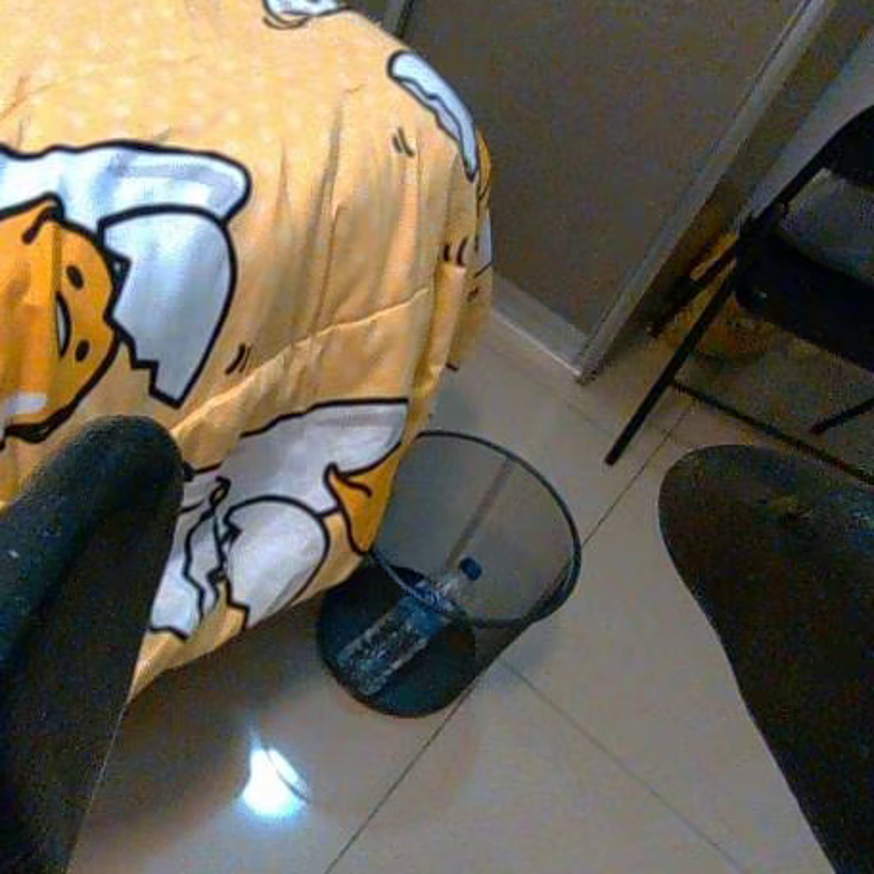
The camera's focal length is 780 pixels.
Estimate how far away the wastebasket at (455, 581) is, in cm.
87.8
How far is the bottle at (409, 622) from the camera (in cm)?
91.3
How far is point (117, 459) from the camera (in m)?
0.09
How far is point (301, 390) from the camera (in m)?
0.58
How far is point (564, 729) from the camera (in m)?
0.92
